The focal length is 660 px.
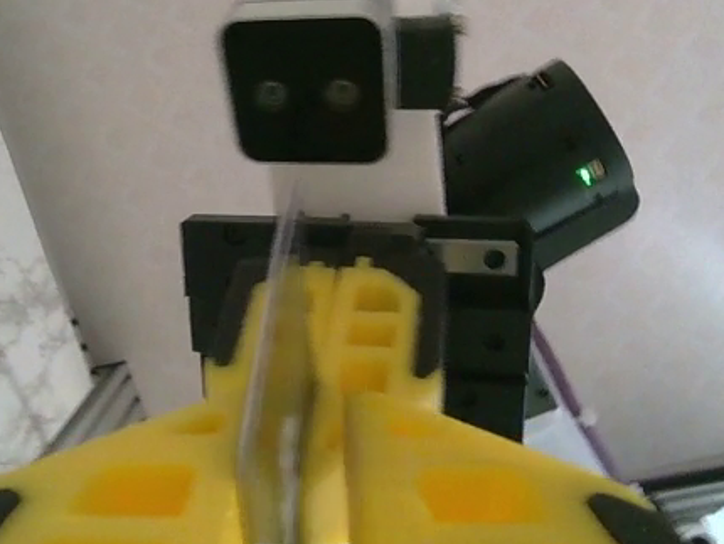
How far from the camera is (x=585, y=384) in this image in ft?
2.479

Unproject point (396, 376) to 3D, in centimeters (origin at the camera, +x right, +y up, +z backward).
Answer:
(0.7, -2.0, -13.4)

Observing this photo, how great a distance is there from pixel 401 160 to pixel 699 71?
59.1cm

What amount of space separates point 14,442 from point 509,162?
18.09 inches

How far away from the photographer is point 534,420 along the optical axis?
0.327 meters

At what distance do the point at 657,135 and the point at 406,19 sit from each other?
1.963ft

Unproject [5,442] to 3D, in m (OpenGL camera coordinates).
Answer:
(-0.278, -0.133, -0.499)

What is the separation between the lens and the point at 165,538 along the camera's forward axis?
58 millimetres

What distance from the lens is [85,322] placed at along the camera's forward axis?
2.398 ft

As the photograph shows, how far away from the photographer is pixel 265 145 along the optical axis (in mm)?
173

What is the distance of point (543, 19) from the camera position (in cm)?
63.9

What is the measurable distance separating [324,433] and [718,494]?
0.765 meters

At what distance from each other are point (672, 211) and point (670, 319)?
0.386 ft

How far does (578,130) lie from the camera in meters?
0.236

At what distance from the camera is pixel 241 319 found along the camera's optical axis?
0.149 m

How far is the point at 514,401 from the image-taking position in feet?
0.633

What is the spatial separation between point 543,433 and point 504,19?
44.5 centimetres

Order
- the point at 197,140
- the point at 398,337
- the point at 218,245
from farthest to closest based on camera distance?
1. the point at 197,140
2. the point at 218,245
3. the point at 398,337

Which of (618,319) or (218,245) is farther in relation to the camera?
(618,319)

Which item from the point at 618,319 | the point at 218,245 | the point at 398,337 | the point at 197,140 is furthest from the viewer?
the point at 618,319

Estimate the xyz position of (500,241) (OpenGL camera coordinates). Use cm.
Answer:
(3.8, 0.9, -18.7)

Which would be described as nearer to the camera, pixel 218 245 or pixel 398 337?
pixel 398 337

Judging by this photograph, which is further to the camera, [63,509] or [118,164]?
[118,164]
